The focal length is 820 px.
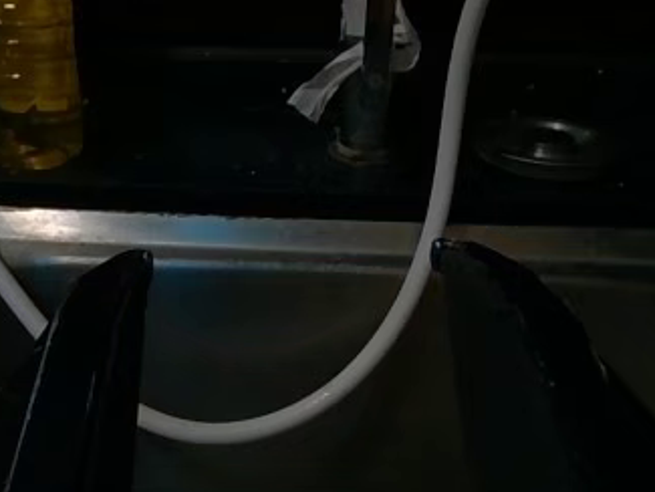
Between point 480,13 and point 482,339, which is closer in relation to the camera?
point 482,339

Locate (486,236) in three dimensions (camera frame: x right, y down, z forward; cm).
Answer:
(8.3, -0.6, 44.5)

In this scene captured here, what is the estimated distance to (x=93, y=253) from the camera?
432 mm

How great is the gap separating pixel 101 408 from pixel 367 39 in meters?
0.345

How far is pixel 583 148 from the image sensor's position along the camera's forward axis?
1.559ft

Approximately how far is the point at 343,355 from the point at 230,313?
66 millimetres

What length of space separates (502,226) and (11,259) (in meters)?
0.267

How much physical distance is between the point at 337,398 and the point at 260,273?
0.075 m

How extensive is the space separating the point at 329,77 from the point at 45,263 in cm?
18.4

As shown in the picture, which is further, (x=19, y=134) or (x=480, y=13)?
(x=19, y=134)

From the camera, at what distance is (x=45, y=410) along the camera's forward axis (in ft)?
0.242

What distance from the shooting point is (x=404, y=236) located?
0.444 m

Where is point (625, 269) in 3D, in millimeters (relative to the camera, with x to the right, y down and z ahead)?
(151, 10, 439)

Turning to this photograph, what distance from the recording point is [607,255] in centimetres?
44.2

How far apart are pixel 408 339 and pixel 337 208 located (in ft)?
0.258

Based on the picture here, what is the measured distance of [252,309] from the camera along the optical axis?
0.444 meters

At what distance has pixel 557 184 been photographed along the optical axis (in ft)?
1.513

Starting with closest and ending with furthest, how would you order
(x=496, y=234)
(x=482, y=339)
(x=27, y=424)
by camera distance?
(x=27, y=424), (x=482, y=339), (x=496, y=234)

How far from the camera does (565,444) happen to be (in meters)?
0.077

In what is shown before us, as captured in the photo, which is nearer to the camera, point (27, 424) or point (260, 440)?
point (27, 424)

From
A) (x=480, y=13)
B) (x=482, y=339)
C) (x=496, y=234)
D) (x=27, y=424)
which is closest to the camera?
(x=27, y=424)

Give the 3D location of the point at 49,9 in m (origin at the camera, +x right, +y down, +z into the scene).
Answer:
(-0.156, -0.133, 0.427)

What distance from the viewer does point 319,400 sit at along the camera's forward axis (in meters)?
0.432
